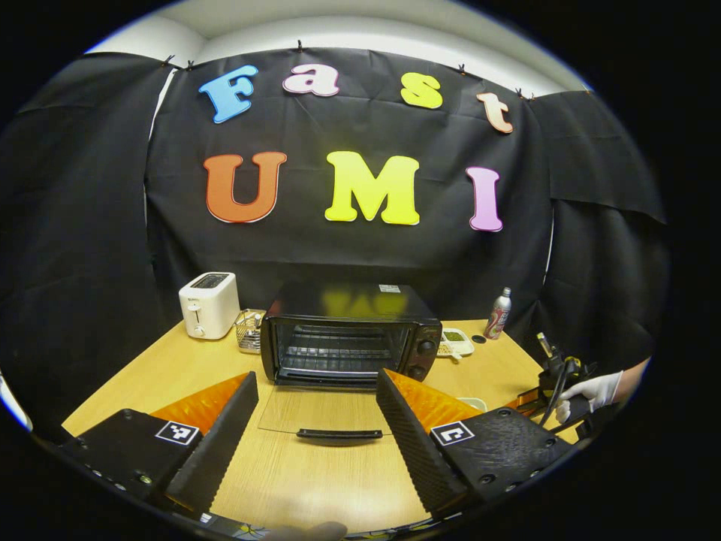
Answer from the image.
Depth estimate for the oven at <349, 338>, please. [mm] 571
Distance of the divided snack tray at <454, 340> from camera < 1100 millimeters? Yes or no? Yes
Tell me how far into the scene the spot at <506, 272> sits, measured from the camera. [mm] 875
